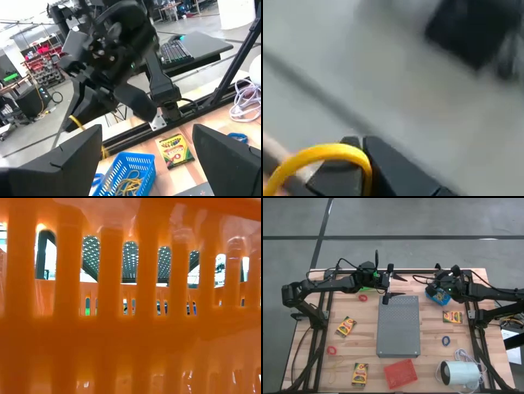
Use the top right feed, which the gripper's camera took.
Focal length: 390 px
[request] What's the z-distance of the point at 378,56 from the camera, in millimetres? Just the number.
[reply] 2353
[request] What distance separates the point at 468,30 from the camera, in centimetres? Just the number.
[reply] 278.2
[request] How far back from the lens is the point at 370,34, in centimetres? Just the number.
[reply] 248.5
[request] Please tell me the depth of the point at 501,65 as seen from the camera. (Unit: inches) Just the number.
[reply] 113.7
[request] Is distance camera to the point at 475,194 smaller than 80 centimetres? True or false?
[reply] False.
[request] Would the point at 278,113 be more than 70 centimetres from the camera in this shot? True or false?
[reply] True.
